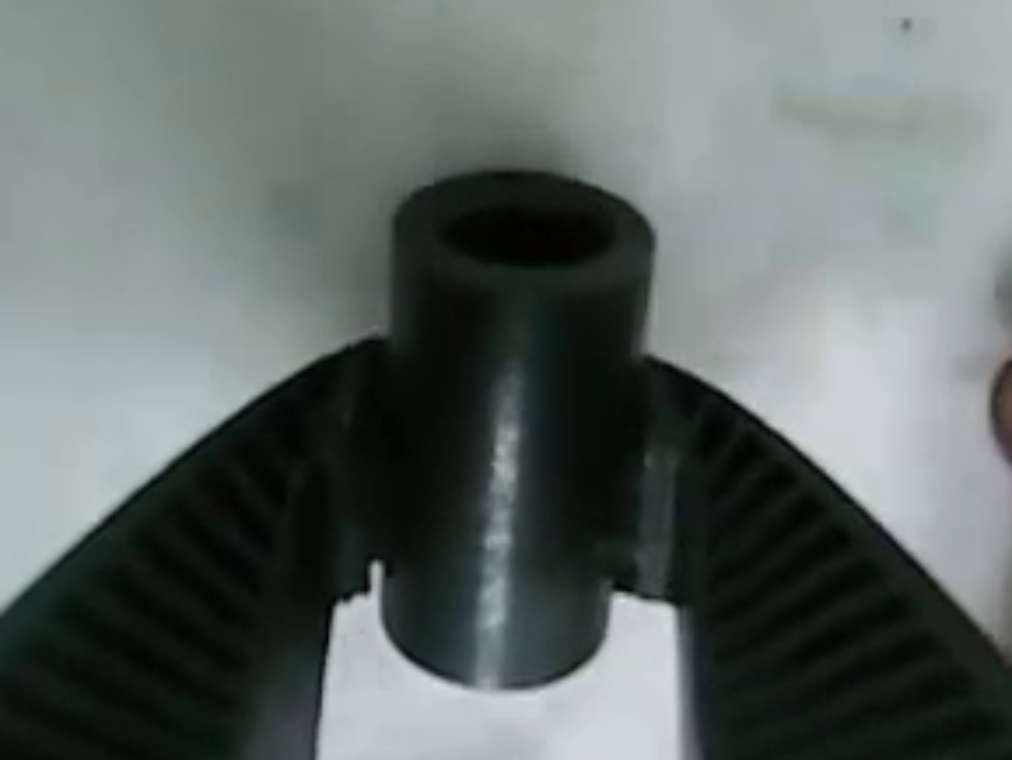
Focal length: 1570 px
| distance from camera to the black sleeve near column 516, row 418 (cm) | 12.0 |
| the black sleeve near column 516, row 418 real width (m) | 0.026 |
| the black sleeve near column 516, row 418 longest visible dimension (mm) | 42 |
